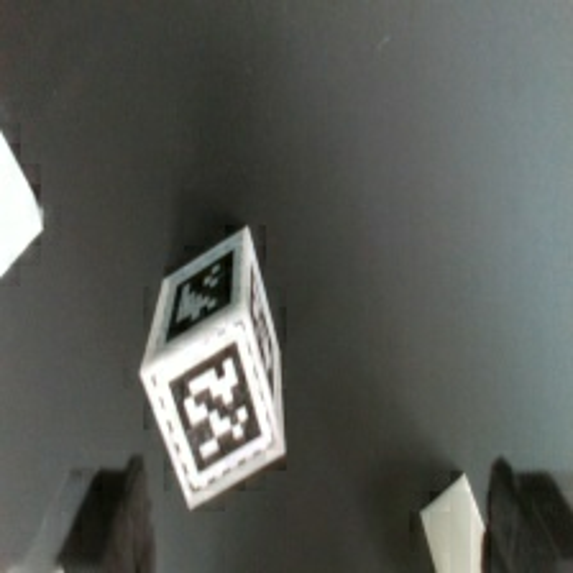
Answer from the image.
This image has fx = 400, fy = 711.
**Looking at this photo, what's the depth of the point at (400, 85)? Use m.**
0.125

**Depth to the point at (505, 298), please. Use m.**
0.148

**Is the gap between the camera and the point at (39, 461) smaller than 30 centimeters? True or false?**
True

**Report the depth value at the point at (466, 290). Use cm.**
14.6

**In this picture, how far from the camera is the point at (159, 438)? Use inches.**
6.0

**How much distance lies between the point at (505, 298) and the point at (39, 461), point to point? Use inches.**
6.9

